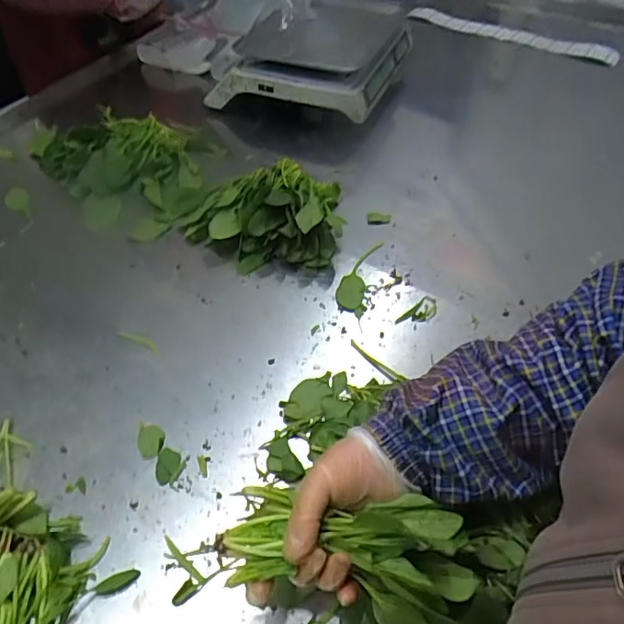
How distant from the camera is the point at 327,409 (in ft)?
1.82

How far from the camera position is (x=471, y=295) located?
0.67 metres

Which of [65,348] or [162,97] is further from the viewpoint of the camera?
[162,97]

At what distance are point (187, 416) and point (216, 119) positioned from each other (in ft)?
2.07

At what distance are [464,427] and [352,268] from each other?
1.126 feet

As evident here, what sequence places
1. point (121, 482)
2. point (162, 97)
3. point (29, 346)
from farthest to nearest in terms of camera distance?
point (162, 97), point (29, 346), point (121, 482)

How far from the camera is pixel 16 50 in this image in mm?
1109

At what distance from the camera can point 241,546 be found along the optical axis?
36.6cm

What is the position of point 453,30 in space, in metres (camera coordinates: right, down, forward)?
(0.321, -0.638, 1.204)

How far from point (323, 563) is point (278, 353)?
0.935ft

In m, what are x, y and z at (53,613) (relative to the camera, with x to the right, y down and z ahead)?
(-0.199, 0.233, 0.410)

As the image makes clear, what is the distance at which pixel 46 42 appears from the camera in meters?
1.06

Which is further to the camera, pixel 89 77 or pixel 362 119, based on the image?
pixel 89 77

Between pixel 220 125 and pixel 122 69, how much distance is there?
30.0 centimetres

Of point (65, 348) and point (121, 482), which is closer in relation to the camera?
point (121, 482)

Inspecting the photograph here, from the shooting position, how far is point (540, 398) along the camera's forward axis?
15.16 inches

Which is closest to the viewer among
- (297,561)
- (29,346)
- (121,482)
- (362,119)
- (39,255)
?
(297,561)

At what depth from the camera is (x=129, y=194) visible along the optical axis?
2.525 feet

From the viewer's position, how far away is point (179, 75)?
1063 millimetres

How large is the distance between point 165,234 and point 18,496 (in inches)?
15.58

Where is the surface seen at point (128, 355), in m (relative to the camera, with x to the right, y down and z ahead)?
(-0.211, 0.050, 0.609)

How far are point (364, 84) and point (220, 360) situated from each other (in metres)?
0.53

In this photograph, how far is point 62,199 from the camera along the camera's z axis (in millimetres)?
761
